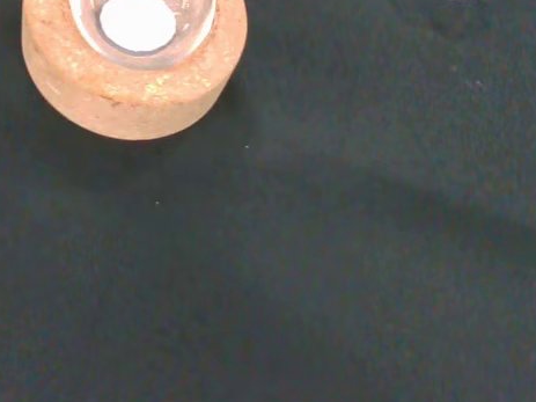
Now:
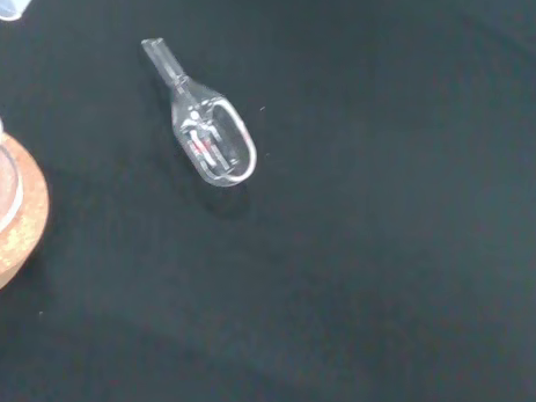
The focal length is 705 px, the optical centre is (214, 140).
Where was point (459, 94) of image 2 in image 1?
out of view
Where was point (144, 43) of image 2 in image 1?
out of view
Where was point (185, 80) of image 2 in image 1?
out of view
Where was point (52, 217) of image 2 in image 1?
[250, 40]
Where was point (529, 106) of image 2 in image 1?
out of view
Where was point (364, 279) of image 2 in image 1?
out of view
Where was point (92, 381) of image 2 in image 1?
[310, 225]
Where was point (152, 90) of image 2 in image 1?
out of view
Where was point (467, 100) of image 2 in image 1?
out of view
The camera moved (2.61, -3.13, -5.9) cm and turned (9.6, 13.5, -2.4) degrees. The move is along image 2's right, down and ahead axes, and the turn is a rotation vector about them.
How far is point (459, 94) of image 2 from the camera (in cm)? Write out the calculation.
Match in image 1: out of view, so can't triangulate
Depth by eye ≈ 60.3 cm
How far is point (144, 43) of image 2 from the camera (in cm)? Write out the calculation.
Match in image 1: out of view, so can't triangulate
Depth by eye ≈ 43.3 cm
